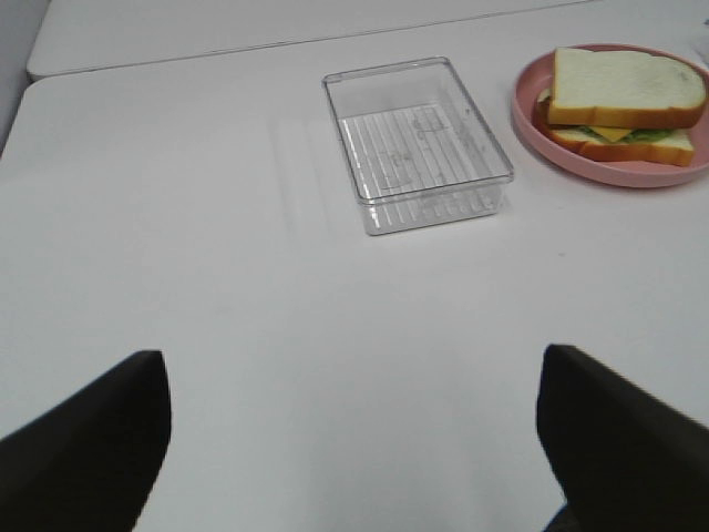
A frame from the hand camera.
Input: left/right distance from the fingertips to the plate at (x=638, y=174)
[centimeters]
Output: 25.3 cm to the right
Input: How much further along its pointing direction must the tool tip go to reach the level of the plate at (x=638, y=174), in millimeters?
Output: 362 mm
